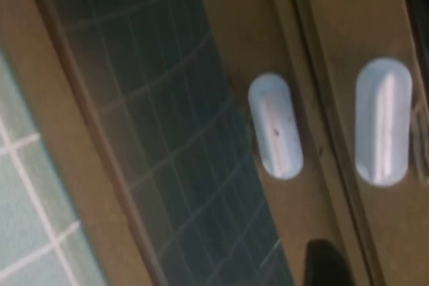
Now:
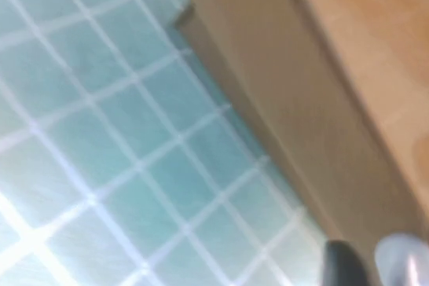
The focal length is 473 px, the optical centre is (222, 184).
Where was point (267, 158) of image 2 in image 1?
[39, 136]
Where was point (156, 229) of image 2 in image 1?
out of view
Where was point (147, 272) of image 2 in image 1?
out of view
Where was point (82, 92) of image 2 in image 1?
out of view
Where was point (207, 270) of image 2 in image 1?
out of view
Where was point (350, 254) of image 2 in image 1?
on the gripper
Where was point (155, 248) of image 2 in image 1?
out of view
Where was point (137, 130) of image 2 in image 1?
out of view
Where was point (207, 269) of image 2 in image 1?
out of view
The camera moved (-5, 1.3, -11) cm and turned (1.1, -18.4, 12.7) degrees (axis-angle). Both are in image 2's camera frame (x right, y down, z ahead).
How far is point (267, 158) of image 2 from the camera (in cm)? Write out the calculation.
Match in image 1: (39, 136)
Lens distortion: small
Without the rotation = (39, 136) rotated by (-1.1, 18.4, -12.7) degrees = (194, 171)
Parallax in x = 194 − 267 = -73 px
Pixels from centre = 194 − 222 = -28 px
Depth = (focal length × move right − pixels from centre × move ahead) / parallax = (473 × (-5) − (-28) × (-11)) / (-73) = (-2365 − 308) / (-73) = -2673 / (-73) = 36.6 cm
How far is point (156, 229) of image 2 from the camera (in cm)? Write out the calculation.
Match in image 1: out of view, so can't triangulate
Estimated depth ≈ 29.9 cm
